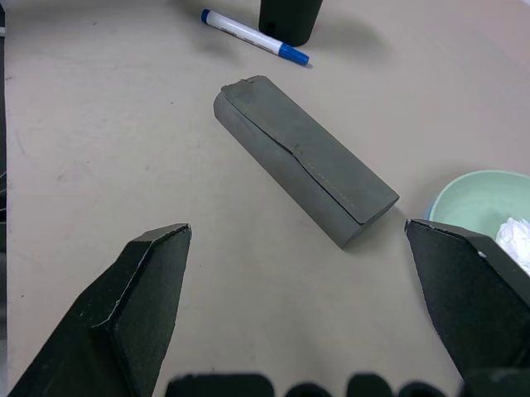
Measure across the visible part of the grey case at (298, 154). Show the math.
True size ≈ 5.4 cm
Endpoints: (274, 179), (325, 129)
Size in pixels = √((325 - 274)² + (179 - 129)²) = 71 px
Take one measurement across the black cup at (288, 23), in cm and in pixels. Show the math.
True size ≈ 5.8 cm
Endpoints: (259, 23), (314, 23)
Size in pixels = 314 - 259 = 55 px
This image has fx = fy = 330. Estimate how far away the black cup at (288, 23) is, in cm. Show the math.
Depth = focal length · true size / size in pixels = 330 · 5.8 / 55 = 34.8 cm
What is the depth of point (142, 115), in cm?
26.0
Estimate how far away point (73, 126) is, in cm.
24.3
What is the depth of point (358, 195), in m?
0.21
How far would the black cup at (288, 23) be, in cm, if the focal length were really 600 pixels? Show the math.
Depth = focal length · true size / size in pixels = 600 · 5.8 / 55 = 63.3 cm
